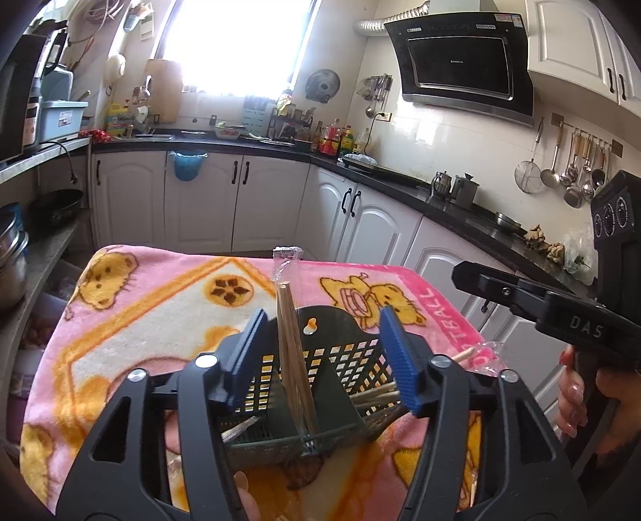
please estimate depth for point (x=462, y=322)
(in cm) 48
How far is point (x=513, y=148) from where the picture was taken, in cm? 88
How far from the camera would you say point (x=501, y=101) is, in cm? 79
